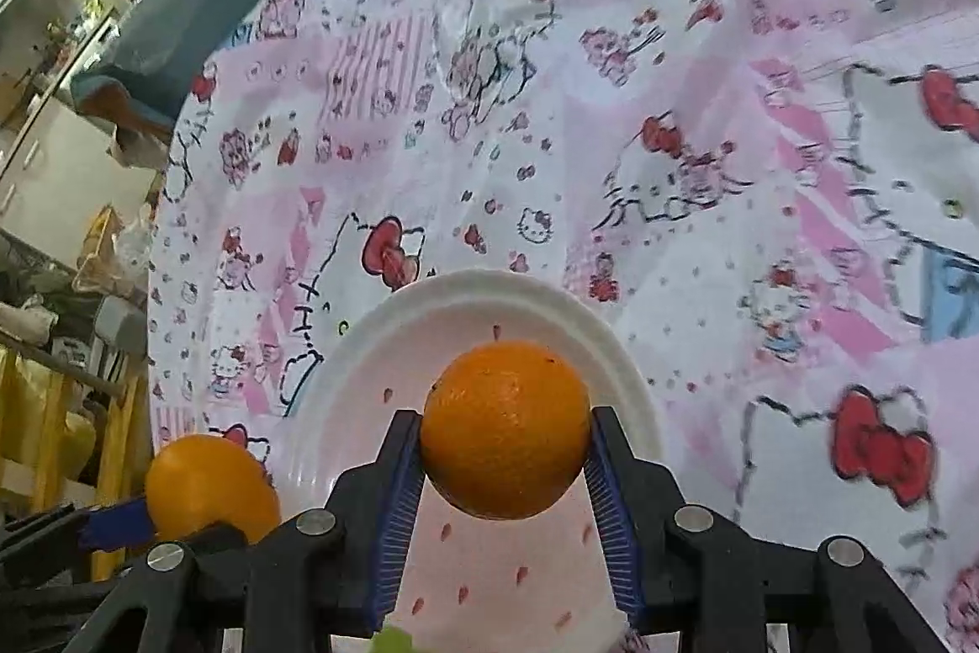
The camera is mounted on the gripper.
Q1. Please say whether the large orange near (508, 410) is narrow enough for gripper fingers that open to 50 mm.
[A] Yes
[B] No
A1. A

Q2. in terms of distance from the camera, is the large orange near (508, 410) farther or closer than the pink plate near (504, 611)?
[A] closer
[B] farther
A2. A

Q3. Looking at the picture, is the pink plate near (504, 611) down or up from the large orange near (508, 410)? Just say which.
[A] up
[B] down
A3. B

